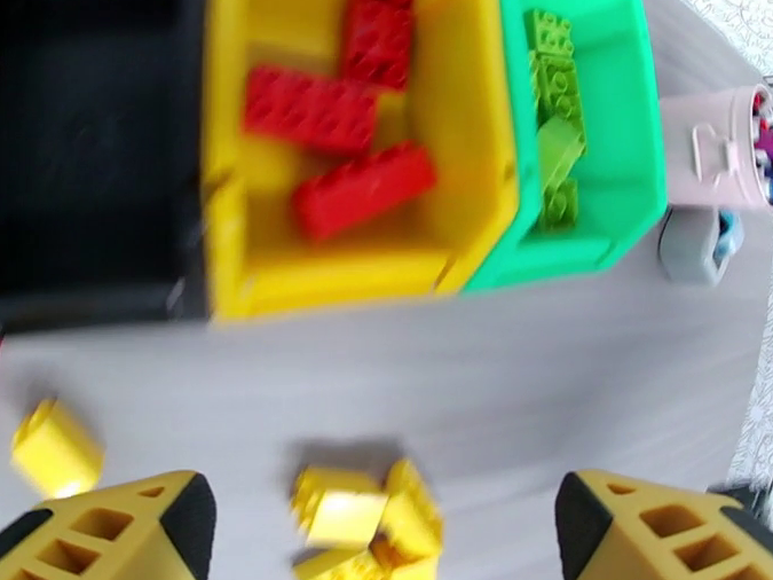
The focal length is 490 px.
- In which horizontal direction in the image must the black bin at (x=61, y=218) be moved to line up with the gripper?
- Right.
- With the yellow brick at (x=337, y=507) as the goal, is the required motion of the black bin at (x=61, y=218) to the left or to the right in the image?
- Right.
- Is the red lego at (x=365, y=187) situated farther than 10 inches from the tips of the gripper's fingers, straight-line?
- No.
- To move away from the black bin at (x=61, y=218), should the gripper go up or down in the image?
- Down.
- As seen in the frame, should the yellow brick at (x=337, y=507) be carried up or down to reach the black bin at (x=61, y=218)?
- Up.
